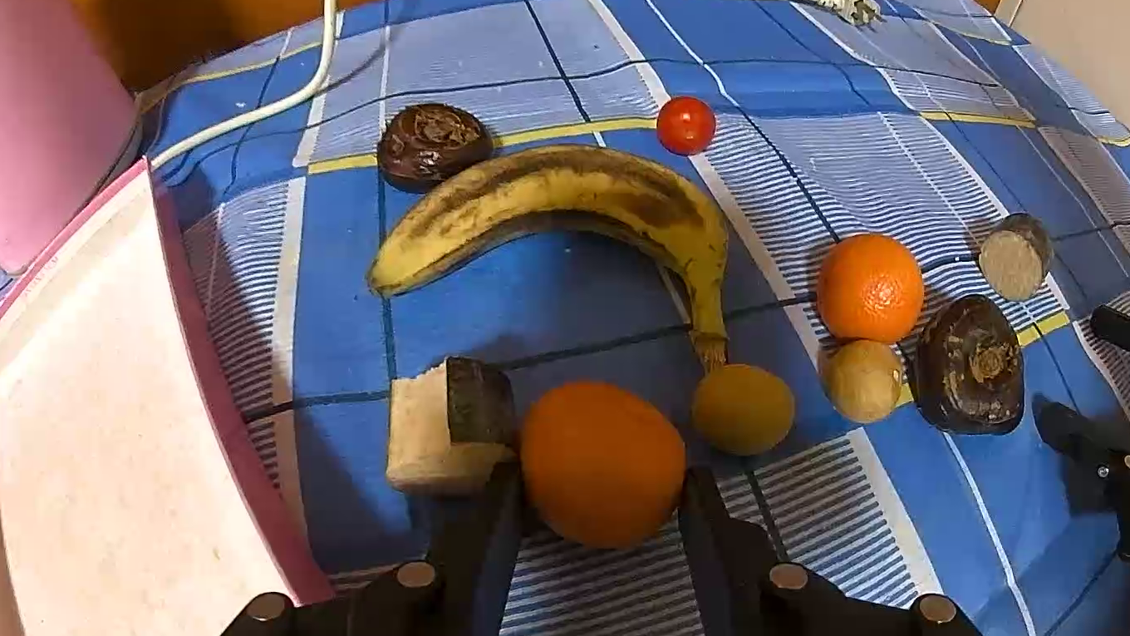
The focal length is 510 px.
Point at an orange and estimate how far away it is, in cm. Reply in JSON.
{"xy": [601, 455], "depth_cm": 10.6}
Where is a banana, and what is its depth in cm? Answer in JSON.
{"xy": [592, 189], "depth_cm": 16.4}
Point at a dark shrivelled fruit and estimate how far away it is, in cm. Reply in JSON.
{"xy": [970, 357], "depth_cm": 13.7}
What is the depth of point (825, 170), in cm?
21.2
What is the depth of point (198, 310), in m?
0.14
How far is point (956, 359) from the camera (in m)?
0.14
